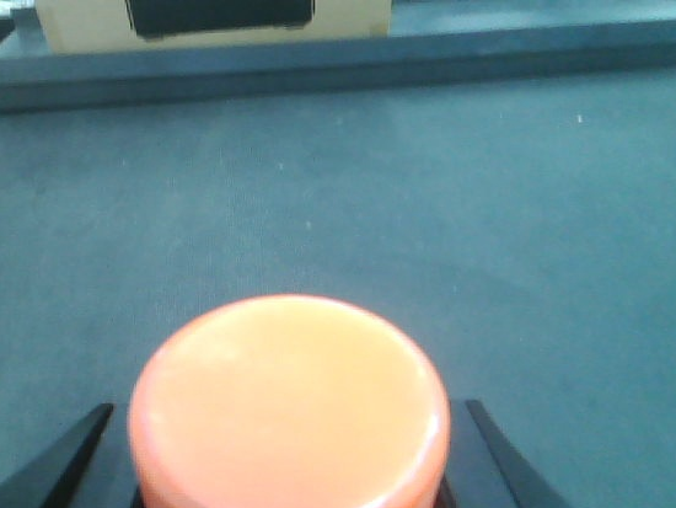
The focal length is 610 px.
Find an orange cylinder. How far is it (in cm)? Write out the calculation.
Pixel: (290, 407)
Edge pixels: (130, 442), (449, 442)
Size in pixels = 449 - 130 = 319 px
Real size ≈ 4.6 cm
Depth = focal length * real size / size in pixels = 610 * 4.6 / 319 = 8.8 cm
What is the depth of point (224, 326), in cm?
10.6
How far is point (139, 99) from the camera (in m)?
0.834
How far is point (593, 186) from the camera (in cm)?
71.6
